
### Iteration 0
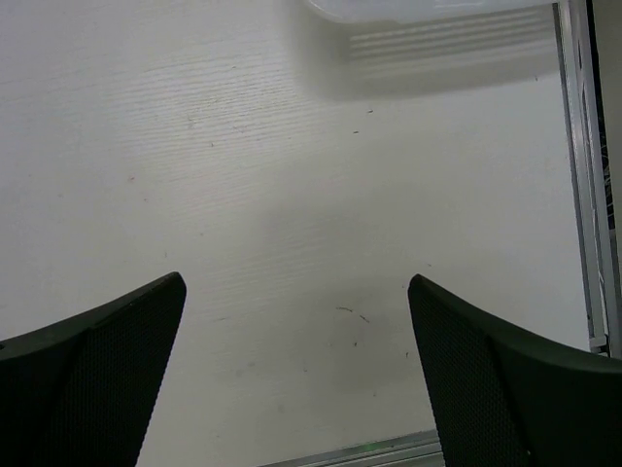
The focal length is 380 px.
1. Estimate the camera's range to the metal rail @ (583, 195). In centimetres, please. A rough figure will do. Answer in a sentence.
The range from the camera to the metal rail @ (583, 195) is 36 centimeters.
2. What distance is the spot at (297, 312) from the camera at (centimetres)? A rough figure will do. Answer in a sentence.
From where the picture was taken, the spot at (297, 312) is about 36 centimeters away.
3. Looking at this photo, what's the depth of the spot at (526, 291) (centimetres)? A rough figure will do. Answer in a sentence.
The camera sees the spot at (526, 291) at a depth of 36 centimeters.
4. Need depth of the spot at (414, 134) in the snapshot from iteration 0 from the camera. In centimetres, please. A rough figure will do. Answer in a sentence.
The spot at (414, 134) in the snapshot from iteration 0 appears at a camera distance of 34 centimeters.
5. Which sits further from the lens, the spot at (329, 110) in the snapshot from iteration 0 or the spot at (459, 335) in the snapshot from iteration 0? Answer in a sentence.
Depth comparison of the spot at (459, 335) in the snapshot from iteration 0 and the spot at (329, 110) in the snapshot from iteration 0: the farther is the spot at (329, 110) in the snapshot from iteration 0.

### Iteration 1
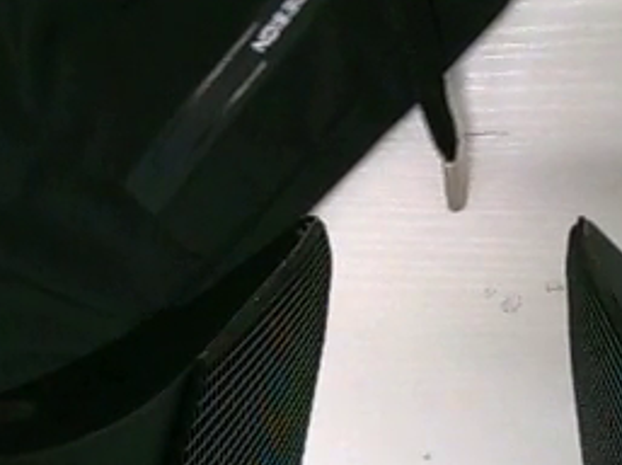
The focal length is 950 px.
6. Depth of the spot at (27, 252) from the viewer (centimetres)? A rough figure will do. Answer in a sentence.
The picture puts the spot at (27, 252) at a depth of 32 centimeters.
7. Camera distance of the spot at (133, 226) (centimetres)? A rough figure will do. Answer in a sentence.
From where the picture was taken, the spot at (133, 226) is about 31 centimeters away.
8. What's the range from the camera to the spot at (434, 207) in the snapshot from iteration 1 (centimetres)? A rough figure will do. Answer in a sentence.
Measured from the camera, the spot at (434, 207) in the snapshot from iteration 1 is 28 centimeters away.
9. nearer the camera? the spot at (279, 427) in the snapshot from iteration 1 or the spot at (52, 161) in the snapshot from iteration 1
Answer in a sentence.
Of the two, the spot at (279, 427) in the snapshot from iteration 1 and the spot at (52, 161) in the snapshot from iteration 1, the one nearest the camera is the spot at (279, 427) in the snapshot from iteration 1.

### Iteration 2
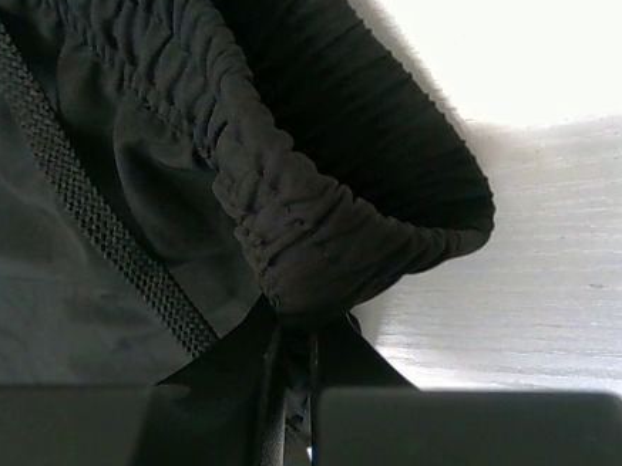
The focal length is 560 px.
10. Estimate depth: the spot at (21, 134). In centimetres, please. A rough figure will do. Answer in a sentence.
The estimated depth of the spot at (21, 134) from the camera is 17 centimeters.
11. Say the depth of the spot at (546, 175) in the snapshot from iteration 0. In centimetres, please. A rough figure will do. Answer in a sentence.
The distance between the camera and the spot at (546, 175) in the snapshot from iteration 0 comes out to 35 centimeters.
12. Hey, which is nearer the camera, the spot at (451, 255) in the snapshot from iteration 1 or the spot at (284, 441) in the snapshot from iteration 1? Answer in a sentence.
Between the spot at (451, 255) in the snapshot from iteration 1 and the spot at (284, 441) in the snapshot from iteration 1, the one more in the foreground is the spot at (284, 441) in the snapshot from iteration 1.
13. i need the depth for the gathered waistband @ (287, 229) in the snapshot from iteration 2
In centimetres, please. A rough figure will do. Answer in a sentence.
Relative to the camera, the gathered waistband @ (287, 229) in the snapshot from iteration 2 sits at a depth of 12 centimeters.
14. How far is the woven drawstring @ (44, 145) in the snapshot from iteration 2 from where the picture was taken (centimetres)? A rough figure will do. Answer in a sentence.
Relative to the camera, the woven drawstring @ (44, 145) in the snapshot from iteration 2 sits at a depth of 16 centimeters.
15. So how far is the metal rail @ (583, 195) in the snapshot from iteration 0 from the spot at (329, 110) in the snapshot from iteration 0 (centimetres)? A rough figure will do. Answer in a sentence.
The direct distance between the metal rail @ (583, 195) in the snapshot from iteration 0 and the spot at (329, 110) in the snapshot from iteration 0 works out to 25 centimeters.
